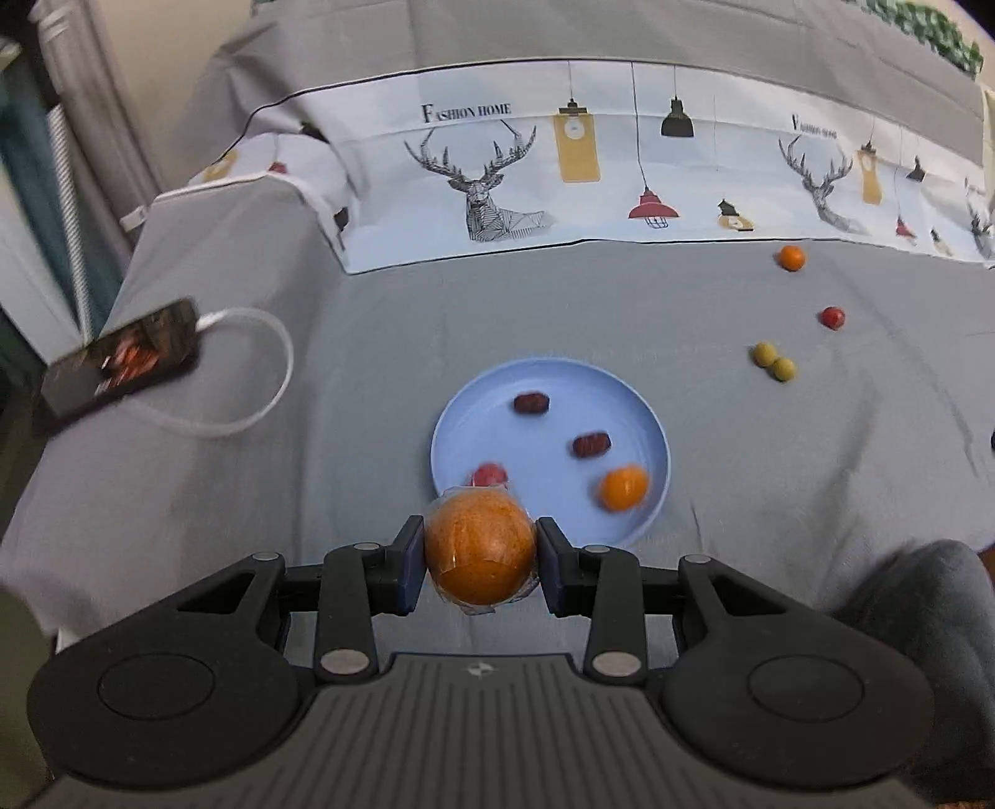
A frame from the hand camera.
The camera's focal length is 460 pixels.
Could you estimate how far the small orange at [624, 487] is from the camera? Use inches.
13.7 in.
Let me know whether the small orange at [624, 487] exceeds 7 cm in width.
No.
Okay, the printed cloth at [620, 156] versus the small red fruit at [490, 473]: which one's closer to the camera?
The small red fruit.
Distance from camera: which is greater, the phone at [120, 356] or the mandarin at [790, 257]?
The mandarin.
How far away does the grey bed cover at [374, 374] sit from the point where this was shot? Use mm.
471 mm.
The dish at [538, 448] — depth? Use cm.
40.0 cm.
